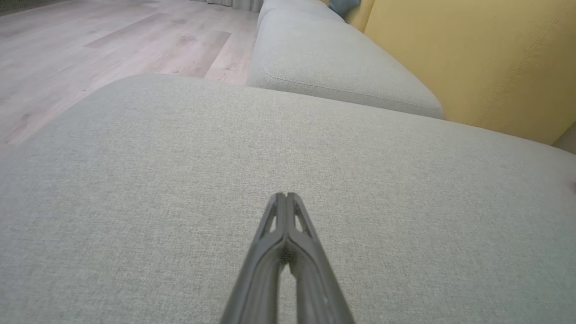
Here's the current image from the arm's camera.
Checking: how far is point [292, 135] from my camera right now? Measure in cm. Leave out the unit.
32.4
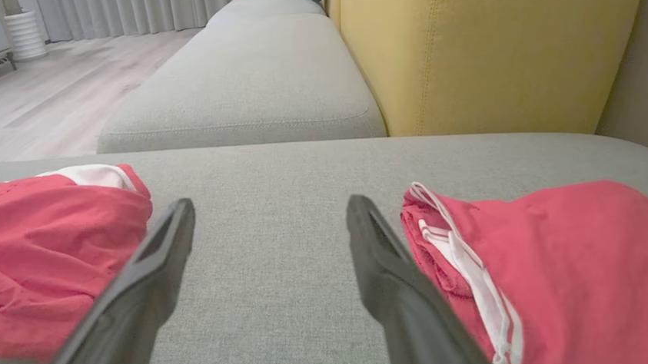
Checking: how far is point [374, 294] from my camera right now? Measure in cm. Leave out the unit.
8.7
